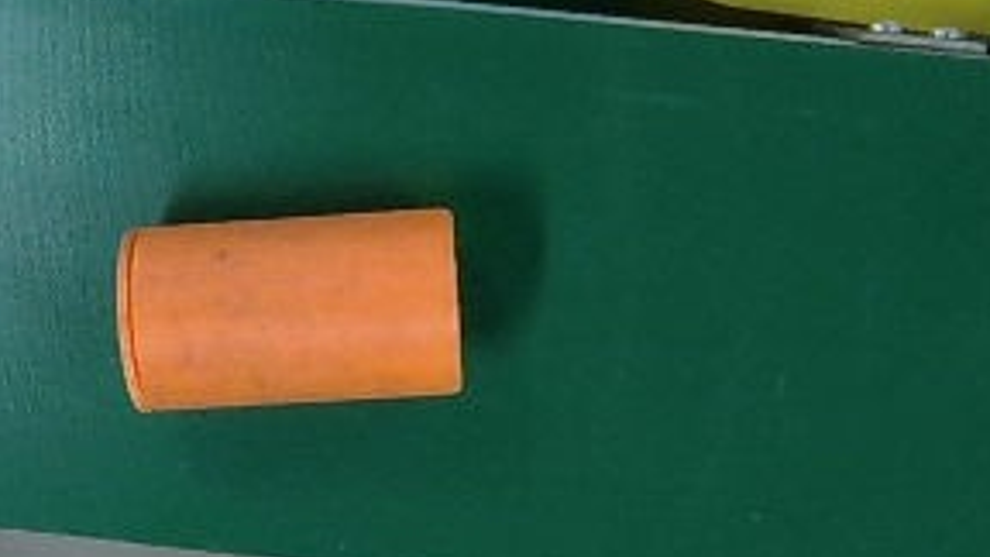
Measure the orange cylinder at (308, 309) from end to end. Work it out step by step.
Real span: about 8.1 cm
Edges: (117, 320), (457, 301)
Apparent span = sqrt((457 - 117)^2 + (320 - 301)^2) = 341 px
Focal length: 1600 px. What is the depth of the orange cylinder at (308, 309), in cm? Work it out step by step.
Distance from the camera = focal length * real span / apparent span = 1600 * 8.1 / 341 = 38.0 cm
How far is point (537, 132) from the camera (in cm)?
39.7
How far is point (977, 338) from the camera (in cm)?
40.3
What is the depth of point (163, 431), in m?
0.421
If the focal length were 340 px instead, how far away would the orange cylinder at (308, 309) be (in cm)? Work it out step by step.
Distance from the camera = focal length * real span / apparent span = 340 * 8.1 / 341 = 8.1 cm
